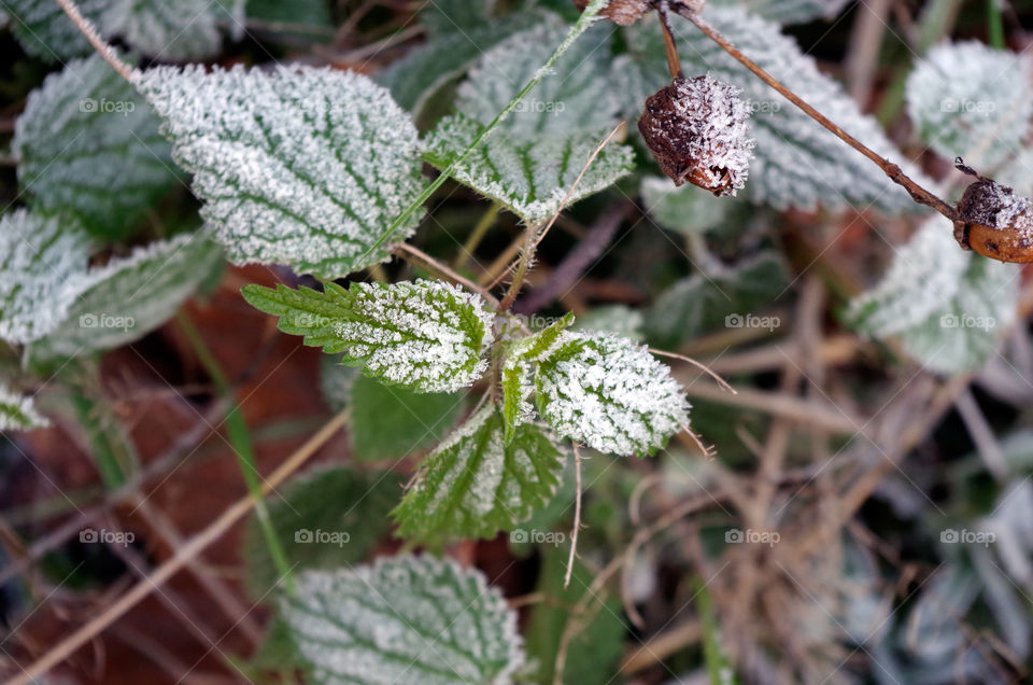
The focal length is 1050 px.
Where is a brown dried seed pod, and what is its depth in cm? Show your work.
Position in the image: (699, 134)
Opposite edges: (664, 86), (741, 187)
Size in pixels = √((741 − 664)² + (187 − 86)²) = 127 px
Real size ≈ 2.1 cm
Distance = focal length × real size ÷ size in pixels = 1050 × 2.1 ÷ 127 = 17.4 cm
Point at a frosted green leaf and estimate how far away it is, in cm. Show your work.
Position in the image: (774, 117)
Opposite edges: (638, 23), (914, 210)
Size in pixels = √((914 − 638)² + (210 − 23)²) = 333 px
Real size ≈ 6.8 cm
Distance = focal length × real size ÷ size in pixels = 1050 × 6.8 ÷ 333 = 21.4 cm
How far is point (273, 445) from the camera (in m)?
0.281
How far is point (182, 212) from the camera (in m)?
0.261
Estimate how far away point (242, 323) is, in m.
0.287
